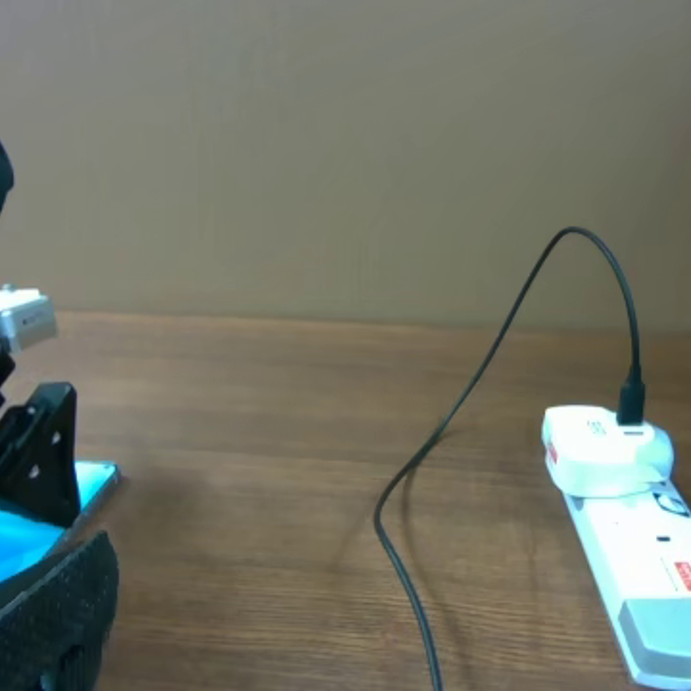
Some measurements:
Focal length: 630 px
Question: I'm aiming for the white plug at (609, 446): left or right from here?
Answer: right

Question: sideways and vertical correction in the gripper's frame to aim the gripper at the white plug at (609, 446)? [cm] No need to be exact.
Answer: right 11, down 13

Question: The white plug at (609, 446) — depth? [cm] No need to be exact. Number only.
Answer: 36

